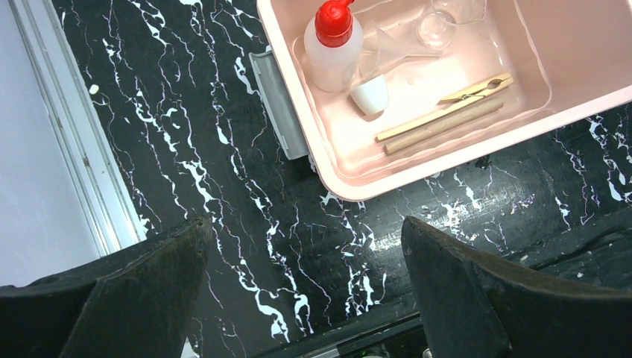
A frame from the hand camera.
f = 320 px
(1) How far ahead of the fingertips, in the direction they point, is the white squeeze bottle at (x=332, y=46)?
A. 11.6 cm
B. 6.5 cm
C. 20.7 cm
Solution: C.
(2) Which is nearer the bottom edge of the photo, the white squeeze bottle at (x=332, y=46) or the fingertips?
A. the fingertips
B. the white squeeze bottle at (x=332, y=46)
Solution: A.
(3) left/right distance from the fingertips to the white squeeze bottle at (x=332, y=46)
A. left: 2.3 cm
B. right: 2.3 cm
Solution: B.
